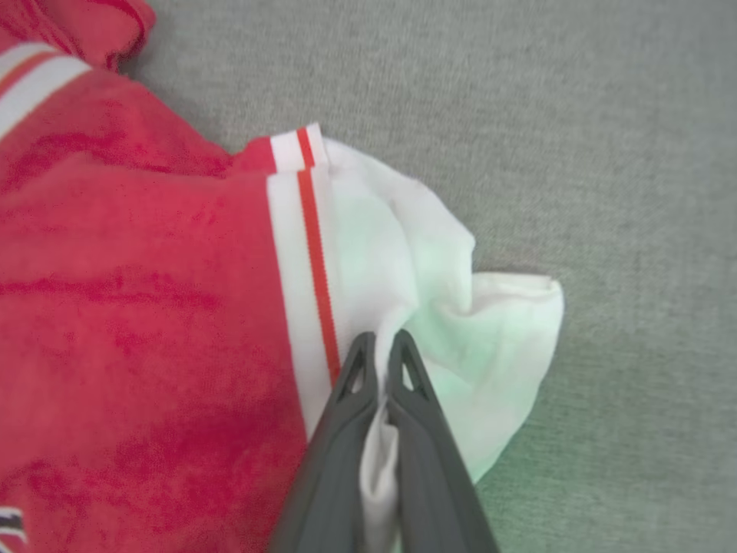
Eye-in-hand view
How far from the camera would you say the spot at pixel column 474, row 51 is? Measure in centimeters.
Its depth is about 14.4 centimeters.

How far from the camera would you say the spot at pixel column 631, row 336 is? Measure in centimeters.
Its depth is about 12.2 centimeters.

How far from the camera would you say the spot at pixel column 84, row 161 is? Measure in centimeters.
Its depth is about 11.2 centimeters.

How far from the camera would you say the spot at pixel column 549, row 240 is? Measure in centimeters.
Its depth is about 12.8 centimeters.

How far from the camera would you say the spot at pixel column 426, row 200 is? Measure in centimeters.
Its depth is about 12.0 centimeters.

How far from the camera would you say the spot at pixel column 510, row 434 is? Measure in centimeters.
Its depth is about 10.9 centimeters.

